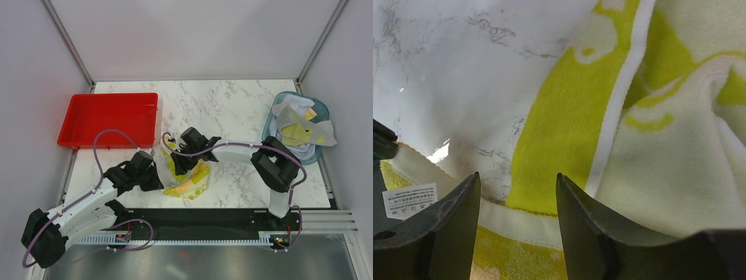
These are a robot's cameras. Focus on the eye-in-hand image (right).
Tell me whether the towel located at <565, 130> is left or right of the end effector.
right
